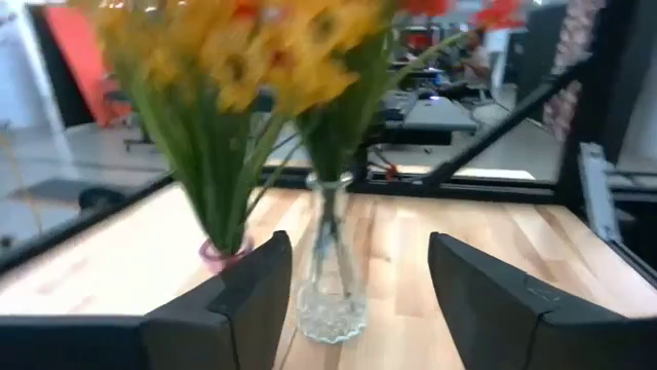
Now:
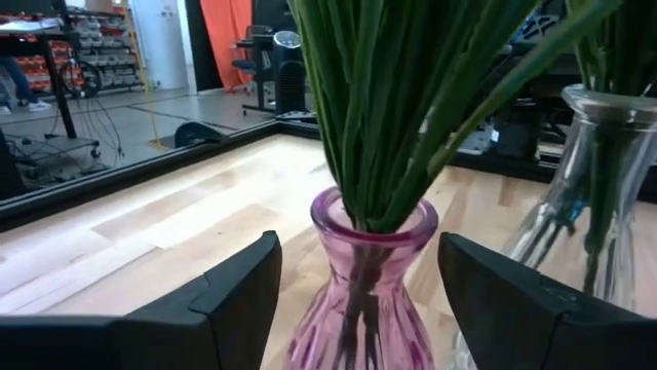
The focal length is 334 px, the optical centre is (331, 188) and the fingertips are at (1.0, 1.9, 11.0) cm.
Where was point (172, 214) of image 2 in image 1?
[99, 268]
